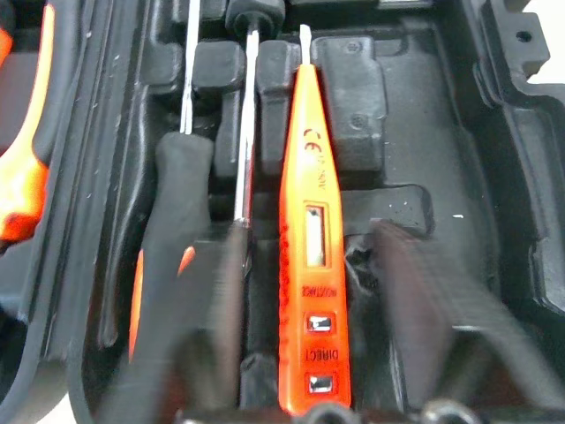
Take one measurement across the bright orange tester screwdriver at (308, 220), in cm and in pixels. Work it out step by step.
Physical size ≈ 1.9 cm
Edges: (279, 221), (342, 219)
Size in the image = √((342 − 279)² + (221 − 219)²) = 63 px
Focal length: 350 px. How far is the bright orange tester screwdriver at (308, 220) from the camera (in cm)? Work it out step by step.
Depth = focal length × physical size / size in the image = 350 × 1.9 / 63 = 10.6 cm
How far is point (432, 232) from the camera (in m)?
0.115
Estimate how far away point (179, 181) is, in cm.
10.9
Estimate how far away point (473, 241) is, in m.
0.116
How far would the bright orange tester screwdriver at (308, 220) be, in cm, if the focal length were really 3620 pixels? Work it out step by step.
Depth = focal length × physical size / size in the image = 3620 × 1.9 / 63 = 109.2 cm
